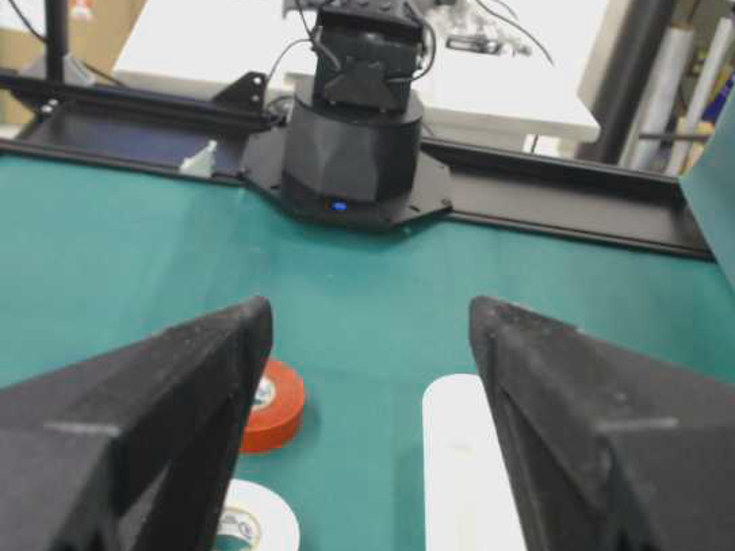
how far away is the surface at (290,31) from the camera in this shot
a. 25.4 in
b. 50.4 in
b.
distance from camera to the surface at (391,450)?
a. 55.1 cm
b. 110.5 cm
a.
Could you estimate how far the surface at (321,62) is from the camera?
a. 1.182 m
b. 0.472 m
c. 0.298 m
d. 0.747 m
d.
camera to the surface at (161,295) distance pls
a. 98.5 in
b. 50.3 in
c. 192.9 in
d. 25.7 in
d.
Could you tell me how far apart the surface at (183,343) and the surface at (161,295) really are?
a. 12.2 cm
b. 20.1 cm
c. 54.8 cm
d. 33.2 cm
c.
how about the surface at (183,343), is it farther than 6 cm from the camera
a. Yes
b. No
a.
